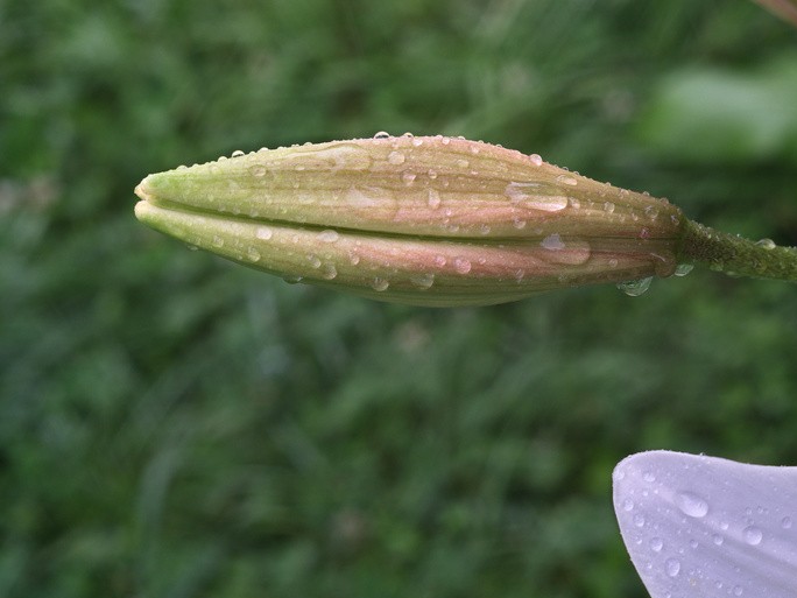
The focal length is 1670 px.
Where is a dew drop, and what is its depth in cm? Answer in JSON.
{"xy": [536, 196], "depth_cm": 24.9}
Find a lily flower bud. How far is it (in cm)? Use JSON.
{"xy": [415, 219], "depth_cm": 24.3}
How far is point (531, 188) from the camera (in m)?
0.249
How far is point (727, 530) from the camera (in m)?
0.237
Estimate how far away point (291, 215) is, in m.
0.243
